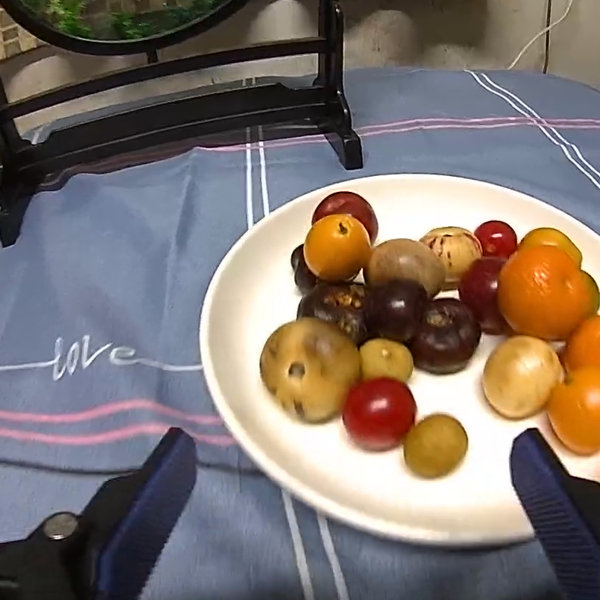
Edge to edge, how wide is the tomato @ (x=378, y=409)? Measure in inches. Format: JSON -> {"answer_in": 1.2}
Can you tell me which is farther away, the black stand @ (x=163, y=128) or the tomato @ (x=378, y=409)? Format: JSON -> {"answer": "black stand"}
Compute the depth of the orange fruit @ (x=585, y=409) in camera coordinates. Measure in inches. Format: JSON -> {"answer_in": 7.1}
